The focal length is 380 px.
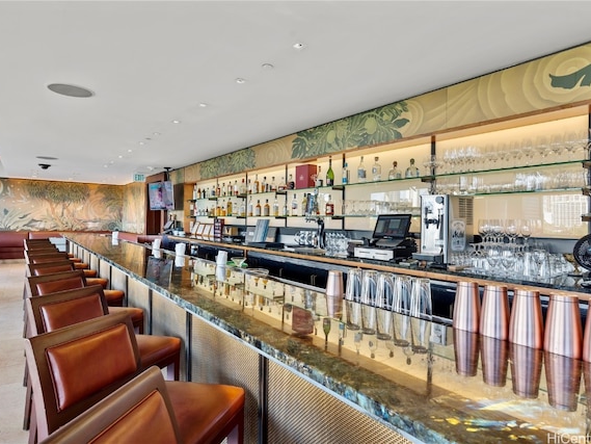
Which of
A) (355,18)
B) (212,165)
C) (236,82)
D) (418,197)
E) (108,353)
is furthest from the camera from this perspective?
(212,165)

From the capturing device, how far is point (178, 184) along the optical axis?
1009 cm

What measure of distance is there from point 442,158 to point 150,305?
3.34 meters

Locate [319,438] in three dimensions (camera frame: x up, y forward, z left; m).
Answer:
(-0.66, 1.17, -0.07)

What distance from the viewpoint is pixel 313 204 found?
5845 millimetres

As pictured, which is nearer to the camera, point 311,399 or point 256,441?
point 311,399

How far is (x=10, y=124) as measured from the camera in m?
5.68

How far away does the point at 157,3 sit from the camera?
2474mm

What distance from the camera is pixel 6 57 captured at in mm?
3344

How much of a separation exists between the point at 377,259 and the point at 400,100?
5.96 ft

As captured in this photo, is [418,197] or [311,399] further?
[418,197]

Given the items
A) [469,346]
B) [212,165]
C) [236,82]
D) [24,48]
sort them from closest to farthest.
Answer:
[469,346] → [24,48] → [236,82] → [212,165]

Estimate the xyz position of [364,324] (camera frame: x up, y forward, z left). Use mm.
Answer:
(-355, 1315, -237)

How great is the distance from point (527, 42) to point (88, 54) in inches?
139

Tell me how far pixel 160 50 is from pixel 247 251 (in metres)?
3.38

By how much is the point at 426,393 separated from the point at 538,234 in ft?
11.6

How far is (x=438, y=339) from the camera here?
1.18 meters

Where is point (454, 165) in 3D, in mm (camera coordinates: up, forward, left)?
(598, 4053, -1696)

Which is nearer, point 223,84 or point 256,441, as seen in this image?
point 256,441

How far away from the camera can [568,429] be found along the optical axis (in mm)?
644

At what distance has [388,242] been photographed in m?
4.18

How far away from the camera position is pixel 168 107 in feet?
15.6

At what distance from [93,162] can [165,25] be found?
7.78 m
